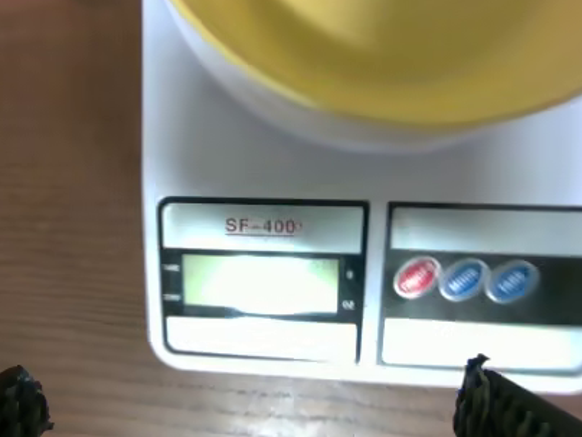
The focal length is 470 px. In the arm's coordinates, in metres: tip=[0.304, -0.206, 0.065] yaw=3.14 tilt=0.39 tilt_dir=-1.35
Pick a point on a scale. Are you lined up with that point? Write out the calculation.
Scale: pixel (172, 144)
Where the gripper would land: (265, 319)
Gap right in the image: about -0.030 m
Gap up in the image: about 0.058 m
Image right, in the arm's axes = (cos(yaw), sin(yaw)) = (cos(3.14), sin(3.14)) = (-1.000, 0.002)
Image up, in the arm's axes = (-sin(yaw), cos(yaw)) = (-0.002, -1.000)
Move = gap right * image right + gap up * image up = -0.030 * (-1.000, 0.002) + 0.058 * (-0.002, -1.000) = (0.030, -0.058) m
Target = tip + move = (0.304, -0.206) + (0.030, -0.058) = (0.334, -0.264) m
Length of the move = sqrt(0.030^2 + (-0.058)^2) = 0.065 m
Lined up (within 0.02 m)? 0.065 >= 0.02, so no
